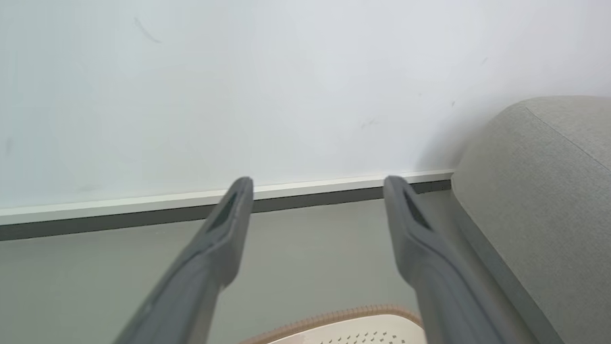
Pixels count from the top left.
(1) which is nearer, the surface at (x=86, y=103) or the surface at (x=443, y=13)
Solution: surface at (x=86, y=103)
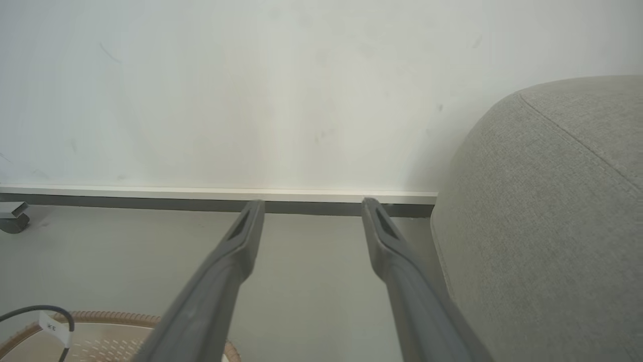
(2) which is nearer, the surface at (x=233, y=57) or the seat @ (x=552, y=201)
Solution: seat @ (x=552, y=201)
